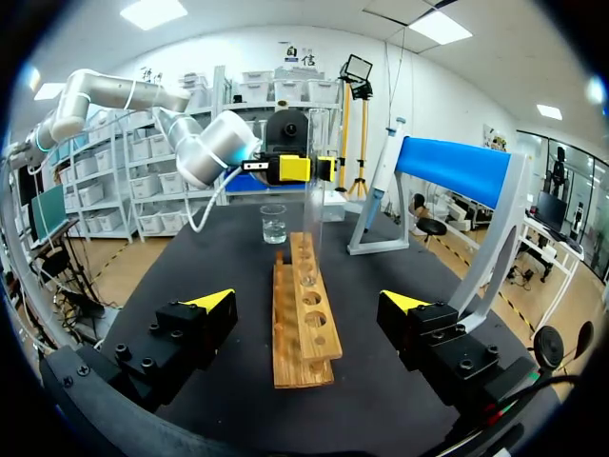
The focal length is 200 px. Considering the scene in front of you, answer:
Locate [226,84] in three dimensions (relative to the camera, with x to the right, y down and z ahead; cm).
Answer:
(-88.1, -149.4, 165.4)

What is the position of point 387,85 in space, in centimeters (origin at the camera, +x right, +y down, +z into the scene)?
(105.6, -184.3, 207.2)

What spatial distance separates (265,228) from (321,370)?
0.357m

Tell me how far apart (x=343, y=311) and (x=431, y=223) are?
5.756ft

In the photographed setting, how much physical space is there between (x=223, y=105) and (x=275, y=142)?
1.724m

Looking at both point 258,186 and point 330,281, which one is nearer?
point 330,281

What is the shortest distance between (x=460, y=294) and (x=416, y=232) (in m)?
2.363

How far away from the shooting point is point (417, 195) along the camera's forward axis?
173.3 centimetres

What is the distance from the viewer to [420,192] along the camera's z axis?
267.8cm

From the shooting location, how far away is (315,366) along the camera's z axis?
0.598 ft

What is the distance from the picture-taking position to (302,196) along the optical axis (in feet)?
7.603

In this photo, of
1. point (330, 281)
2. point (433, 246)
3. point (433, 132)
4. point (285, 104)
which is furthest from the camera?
point (433, 132)

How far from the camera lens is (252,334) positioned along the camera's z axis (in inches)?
9.80

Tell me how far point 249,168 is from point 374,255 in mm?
339

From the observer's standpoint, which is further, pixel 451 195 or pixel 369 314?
pixel 451 195

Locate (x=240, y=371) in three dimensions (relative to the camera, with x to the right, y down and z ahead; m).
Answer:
(-0.085, 0.185, 0.190)

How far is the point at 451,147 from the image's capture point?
21.2cm

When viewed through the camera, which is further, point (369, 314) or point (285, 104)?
point (285, 104)

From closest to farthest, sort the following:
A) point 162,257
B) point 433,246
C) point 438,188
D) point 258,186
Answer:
point 162,257 < point 258,186 < point 433,246 < point 438,188

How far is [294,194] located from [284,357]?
7.015 feet

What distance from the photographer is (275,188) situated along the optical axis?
6.083 feet

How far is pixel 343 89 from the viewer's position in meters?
1.554

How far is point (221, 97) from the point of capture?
1.459 meters
